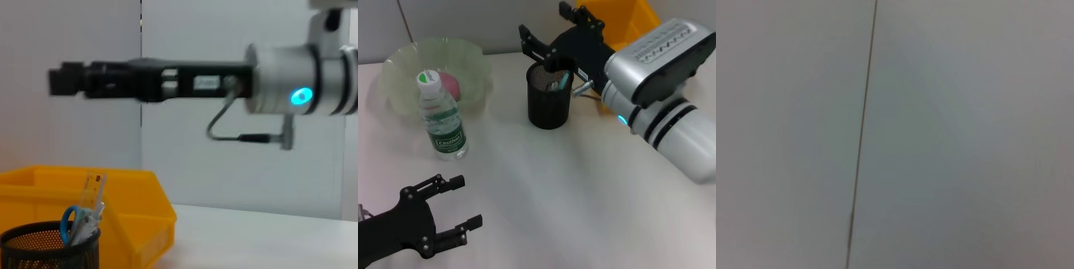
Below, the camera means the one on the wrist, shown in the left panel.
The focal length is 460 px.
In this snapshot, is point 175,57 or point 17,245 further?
point 175,57

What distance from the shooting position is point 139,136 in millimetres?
954

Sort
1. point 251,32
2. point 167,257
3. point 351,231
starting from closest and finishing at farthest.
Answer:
point 167,257
point 351,231
point 251,32

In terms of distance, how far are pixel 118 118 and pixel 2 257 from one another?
52.3cm

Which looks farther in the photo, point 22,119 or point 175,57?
point 175,57

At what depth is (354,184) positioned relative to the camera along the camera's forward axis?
2.501 meters

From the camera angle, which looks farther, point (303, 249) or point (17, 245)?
point (303, 249)

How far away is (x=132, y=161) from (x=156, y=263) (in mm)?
357

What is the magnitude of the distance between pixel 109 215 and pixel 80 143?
1.009ft

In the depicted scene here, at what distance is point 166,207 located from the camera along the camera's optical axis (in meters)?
0.612

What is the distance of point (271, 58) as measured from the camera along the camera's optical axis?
0.442m

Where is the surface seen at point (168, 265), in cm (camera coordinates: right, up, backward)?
(-1.4, -17.1, -59.8)

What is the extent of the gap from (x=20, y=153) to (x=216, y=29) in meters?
0.445

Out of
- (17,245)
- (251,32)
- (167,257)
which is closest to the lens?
(17,245)

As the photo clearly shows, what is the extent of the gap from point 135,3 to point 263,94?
0.545 meters

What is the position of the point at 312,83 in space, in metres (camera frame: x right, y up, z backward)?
(0.129, 0.049, -0.441)

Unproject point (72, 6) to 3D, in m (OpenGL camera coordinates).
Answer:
(-0.166, 0.198, -0.731)

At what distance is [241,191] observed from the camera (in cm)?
90.0

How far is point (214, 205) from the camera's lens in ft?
3.024

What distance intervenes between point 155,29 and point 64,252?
64.8cm

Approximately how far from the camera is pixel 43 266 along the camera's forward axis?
0.353 m

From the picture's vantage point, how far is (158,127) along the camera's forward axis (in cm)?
94.7

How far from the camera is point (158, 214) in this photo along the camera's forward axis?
2.025ft
